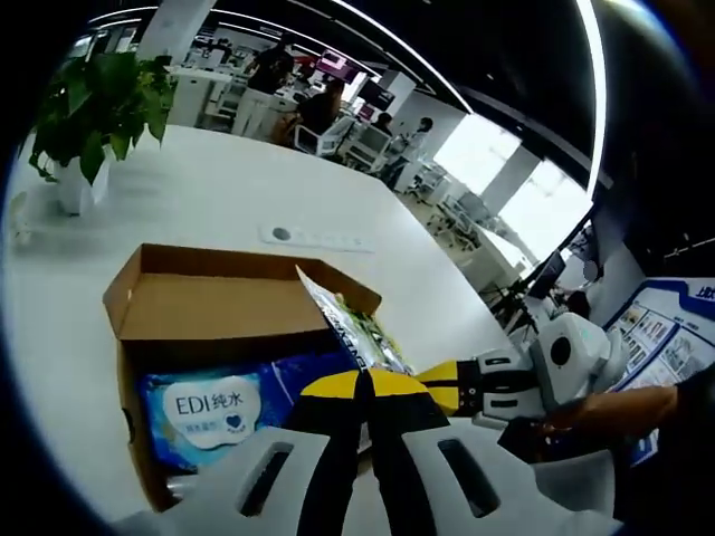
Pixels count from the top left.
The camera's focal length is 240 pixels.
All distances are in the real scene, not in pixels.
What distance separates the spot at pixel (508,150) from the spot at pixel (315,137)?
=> about 14.0 feet
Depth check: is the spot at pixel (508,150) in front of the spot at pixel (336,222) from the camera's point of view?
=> no
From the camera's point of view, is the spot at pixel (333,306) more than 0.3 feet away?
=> yes
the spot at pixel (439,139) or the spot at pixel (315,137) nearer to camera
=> the spot at pixel (315,137)
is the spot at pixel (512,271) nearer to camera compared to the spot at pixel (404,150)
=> yes
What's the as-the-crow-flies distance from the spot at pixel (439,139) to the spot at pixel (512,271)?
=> about 15.4 feet
